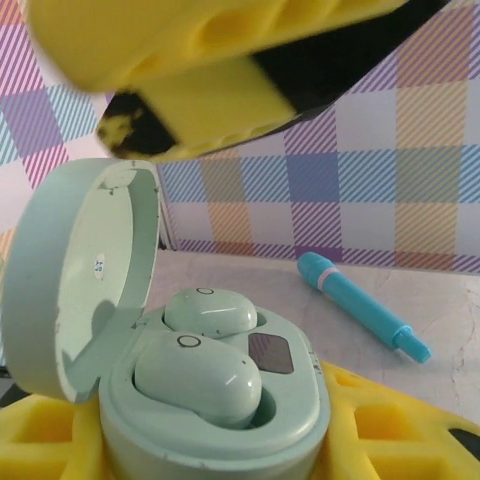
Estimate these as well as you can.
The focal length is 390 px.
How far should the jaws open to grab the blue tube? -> Roughly 3.3 cm.
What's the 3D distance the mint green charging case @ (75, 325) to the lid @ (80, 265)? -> Roughly 1.0 cm.
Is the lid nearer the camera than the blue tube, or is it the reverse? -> The lid.
